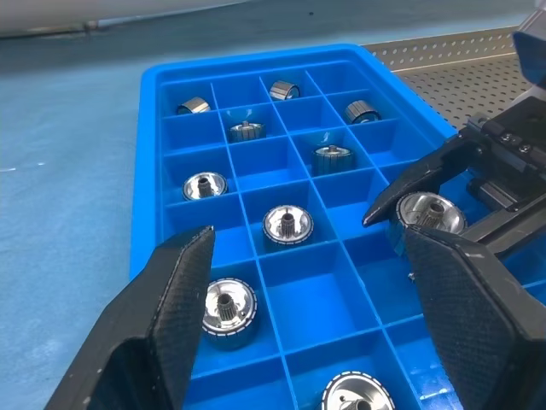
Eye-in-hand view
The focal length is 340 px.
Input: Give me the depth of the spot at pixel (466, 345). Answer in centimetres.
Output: 7.2 cm
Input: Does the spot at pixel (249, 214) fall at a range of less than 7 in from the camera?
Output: No
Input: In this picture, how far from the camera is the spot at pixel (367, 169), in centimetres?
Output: 24.5 cm
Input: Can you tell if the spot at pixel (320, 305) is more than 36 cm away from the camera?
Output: No
